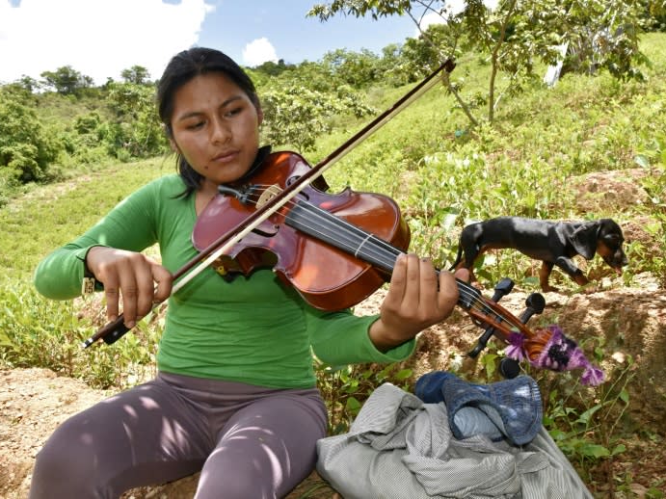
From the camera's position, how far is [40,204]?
21140 millimetres

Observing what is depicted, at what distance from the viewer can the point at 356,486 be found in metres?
1.32

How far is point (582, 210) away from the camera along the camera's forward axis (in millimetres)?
3197

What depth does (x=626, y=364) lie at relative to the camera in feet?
6.08

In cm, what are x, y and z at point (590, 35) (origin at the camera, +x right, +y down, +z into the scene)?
(321, -267, 665)

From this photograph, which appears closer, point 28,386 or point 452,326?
point 452,326

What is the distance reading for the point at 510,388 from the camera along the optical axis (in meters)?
1.44

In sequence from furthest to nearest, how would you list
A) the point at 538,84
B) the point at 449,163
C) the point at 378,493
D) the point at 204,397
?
the point at 538,84 → the point at 449,163 → the point at 204,397 → the point at 378,493

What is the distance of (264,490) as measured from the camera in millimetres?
1159

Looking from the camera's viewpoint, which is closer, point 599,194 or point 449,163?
point 599,194

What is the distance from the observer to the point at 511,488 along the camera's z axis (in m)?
1.21

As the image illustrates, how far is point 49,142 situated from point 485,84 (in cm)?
2309

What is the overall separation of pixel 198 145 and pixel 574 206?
246 cm

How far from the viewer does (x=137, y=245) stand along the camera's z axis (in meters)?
1.68

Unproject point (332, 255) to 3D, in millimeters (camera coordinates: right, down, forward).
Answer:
(-3, 17, 1450)

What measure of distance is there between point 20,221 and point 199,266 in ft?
67.1

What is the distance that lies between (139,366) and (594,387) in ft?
7.74

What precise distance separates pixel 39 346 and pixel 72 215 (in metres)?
17.6

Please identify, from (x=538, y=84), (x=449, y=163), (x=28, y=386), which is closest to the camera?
(x=28, y=386)

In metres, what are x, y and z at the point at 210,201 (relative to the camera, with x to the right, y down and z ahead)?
(-0.39, -0.15, 1.68)

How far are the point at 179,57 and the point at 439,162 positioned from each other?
2928 mm

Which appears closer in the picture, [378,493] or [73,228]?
[378,493]

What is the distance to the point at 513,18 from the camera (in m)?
6.76
